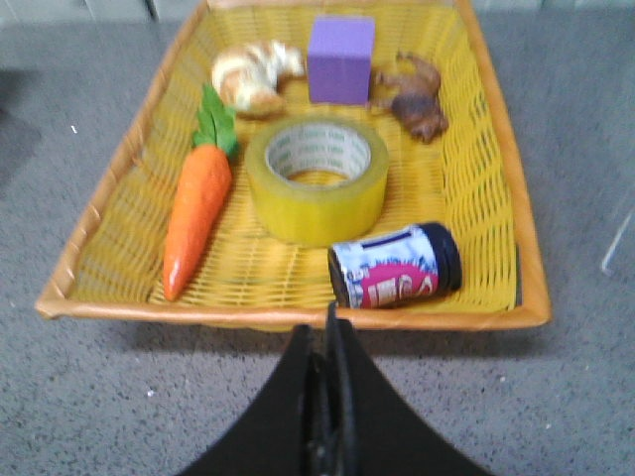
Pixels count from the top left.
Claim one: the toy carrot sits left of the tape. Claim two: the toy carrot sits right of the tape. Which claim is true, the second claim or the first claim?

The first claim.

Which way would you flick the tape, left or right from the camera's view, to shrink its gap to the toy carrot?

Left.

